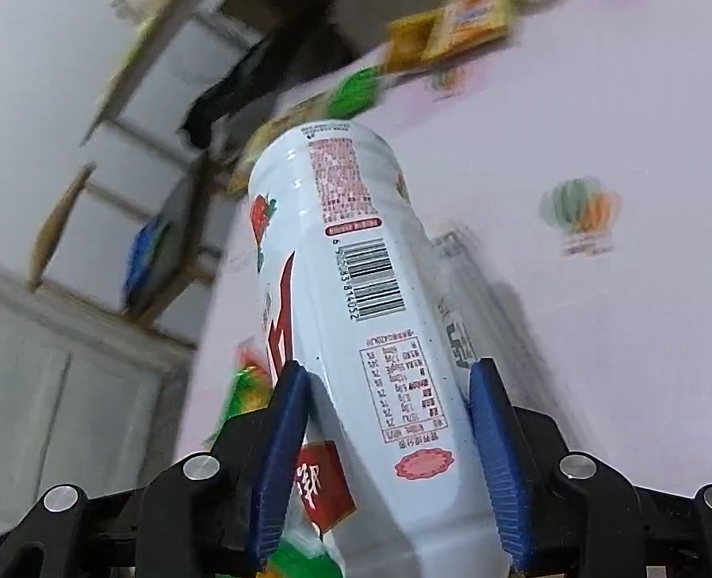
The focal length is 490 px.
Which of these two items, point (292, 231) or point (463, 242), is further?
point (463, 242)

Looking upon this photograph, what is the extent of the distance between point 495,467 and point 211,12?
1.775 metres

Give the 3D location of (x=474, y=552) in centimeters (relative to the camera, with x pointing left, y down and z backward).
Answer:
(-2.6, 6.1, -9.9)

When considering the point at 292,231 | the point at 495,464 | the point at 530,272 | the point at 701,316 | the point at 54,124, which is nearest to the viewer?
the point at 495,464

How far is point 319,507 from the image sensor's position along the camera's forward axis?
11.2 centimetres

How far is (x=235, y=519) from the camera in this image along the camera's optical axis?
0.241 feet

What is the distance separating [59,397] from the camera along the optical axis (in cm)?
152.7

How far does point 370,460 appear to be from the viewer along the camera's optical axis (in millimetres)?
105

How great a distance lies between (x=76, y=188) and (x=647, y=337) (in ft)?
4.513

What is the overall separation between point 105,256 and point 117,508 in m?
1.704

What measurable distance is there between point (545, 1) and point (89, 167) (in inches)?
49.93

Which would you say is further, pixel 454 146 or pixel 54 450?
pixel 54 450

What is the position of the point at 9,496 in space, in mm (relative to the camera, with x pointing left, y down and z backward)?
(1228, 744, -1289)

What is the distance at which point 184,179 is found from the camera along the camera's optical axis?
1.225 meters

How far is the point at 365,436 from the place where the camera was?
108 millimetres

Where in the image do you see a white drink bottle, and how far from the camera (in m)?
[382, 362], 0.115 m

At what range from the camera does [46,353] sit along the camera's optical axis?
1526mm

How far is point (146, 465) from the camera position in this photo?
1.677m
